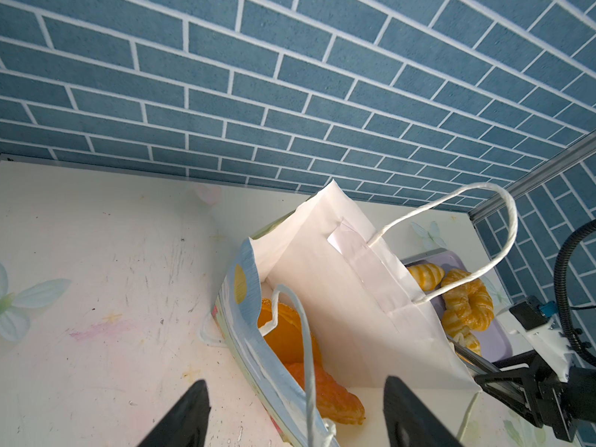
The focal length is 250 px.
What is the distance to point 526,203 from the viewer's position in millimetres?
747

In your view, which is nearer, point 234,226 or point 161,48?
point 161,48

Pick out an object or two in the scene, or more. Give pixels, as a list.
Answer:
- croissant (334, 397)
- orange disc bun (288, 336)

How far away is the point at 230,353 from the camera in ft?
1.241

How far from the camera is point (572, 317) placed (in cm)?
62.8

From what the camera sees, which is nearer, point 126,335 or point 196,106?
point 126,335

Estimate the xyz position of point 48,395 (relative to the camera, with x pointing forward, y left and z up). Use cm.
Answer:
(29.1, 31.0, -19.8)

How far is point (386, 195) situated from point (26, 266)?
73.4cm

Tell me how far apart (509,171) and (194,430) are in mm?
900

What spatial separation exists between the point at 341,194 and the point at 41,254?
44.6 cm

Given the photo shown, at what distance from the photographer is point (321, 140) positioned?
0.508 meters

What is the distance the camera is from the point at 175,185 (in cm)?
49.8

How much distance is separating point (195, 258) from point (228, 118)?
0.233m

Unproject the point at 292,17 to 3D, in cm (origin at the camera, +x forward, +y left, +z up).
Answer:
(34.2, 0.7, 24.4)

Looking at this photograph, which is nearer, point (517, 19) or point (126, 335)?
point (126, 335)

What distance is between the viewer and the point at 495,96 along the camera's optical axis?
48.9cm

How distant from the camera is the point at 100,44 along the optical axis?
0.336 metres

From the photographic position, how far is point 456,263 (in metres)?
0.683
